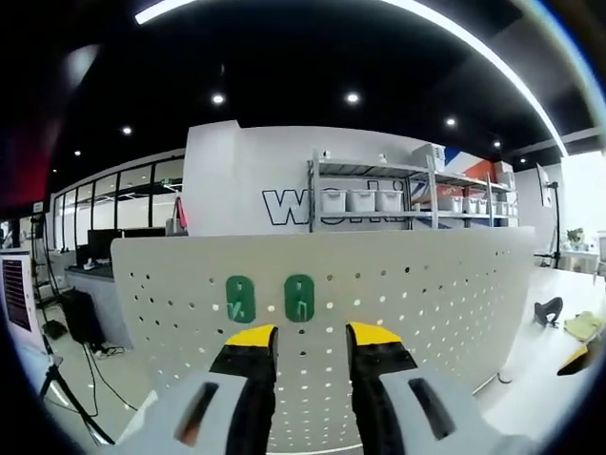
By how much does the camera's distance to the metal shelving rack seen at [408, 194] exceed its distance to pixel [461, 277] in inches?
97.7 inches.
Depth estimate for pixel [328, 288], please. Measure in inches.
6.6 inches.
How far does the camera sit from pixel [472, 284] in inches?
7.2 inches.
Camera distance of pixel [335, 375] in inches?
6.7 inches.
